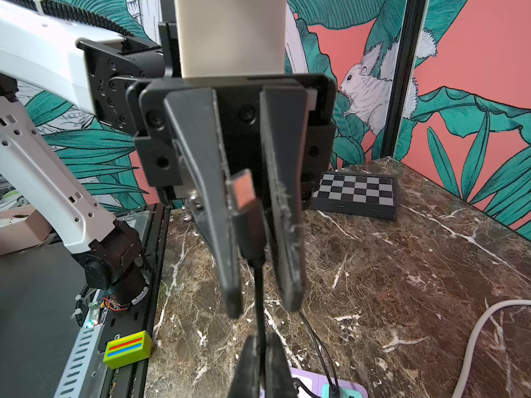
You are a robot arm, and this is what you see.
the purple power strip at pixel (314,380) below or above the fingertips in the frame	below
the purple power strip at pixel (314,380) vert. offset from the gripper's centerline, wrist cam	21.1 centimetres down
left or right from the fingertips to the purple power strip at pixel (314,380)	right
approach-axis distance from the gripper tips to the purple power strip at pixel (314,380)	10.6 centimetres
